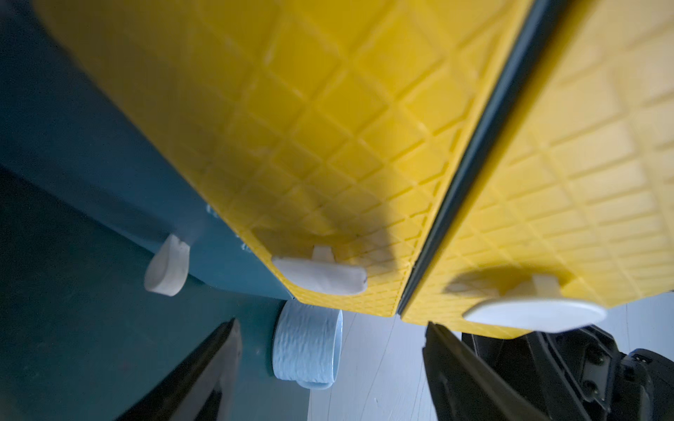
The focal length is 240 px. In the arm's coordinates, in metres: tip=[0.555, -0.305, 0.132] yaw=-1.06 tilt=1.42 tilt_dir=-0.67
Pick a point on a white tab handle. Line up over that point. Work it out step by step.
White tab handle: pixel (321, 279)
Where the gripper would land: (96, 313)
Error right in the image ≈ -0.001 m
Error up in the image ≈ 0.023 m
Image right, in the arm's axes = (cos(yaw), sin(yaw)) = (cos(-1.06), sin(-1.06)) = (0.489, -0.872)
Image up, in the arm's axes = (-sin(yaw), cos(yaw)) = (0.872, 0.489)
Move = error right × image right + error up × image up = -0.001 × (0.489, -0.872) + 0.023 × (0.872, 0.489) = (0.020, 0.012) m
New position = tip + move = (0.555, -0.305) + (0.020, 0.012) = (0.575, -0.293) m
Distance to move = √(0.020² + 0.012²) = 0.023 m
Lined up before moving (within 0.02 m)? 0.023 ≥ 0.02, so no
